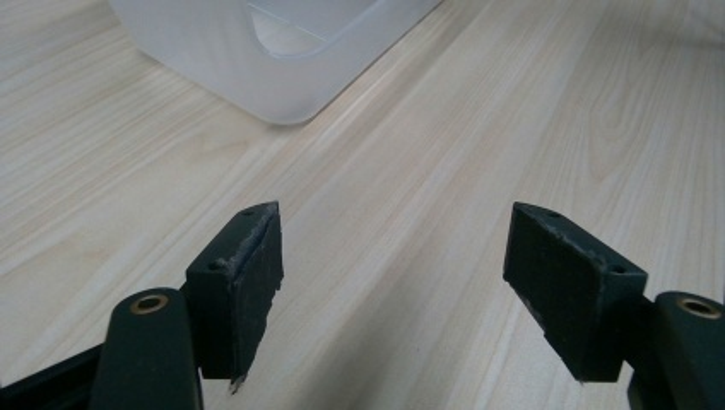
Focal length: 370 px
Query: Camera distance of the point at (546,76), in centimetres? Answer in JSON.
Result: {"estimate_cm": 25.3}
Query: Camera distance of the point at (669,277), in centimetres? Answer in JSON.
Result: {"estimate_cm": 17.5}
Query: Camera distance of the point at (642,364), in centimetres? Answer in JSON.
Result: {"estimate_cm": 6.6}
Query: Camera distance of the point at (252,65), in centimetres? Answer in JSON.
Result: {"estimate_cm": 16.3}
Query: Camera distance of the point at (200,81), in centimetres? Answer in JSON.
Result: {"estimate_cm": 20.3}
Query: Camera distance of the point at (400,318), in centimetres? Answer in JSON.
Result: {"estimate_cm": 15.2}
